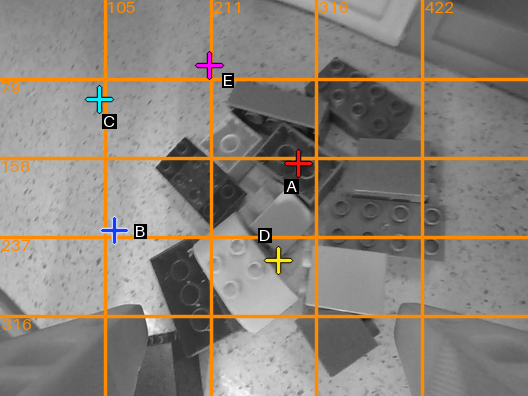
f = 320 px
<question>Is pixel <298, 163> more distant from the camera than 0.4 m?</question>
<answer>No.</answer>
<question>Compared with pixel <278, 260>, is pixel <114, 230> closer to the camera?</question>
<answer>No.</answer>
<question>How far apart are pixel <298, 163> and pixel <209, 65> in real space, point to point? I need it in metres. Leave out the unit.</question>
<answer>0.126</answer>
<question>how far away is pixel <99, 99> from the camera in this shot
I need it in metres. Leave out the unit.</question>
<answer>0.279</answer>
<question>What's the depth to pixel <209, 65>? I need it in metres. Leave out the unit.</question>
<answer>0.261</answer>
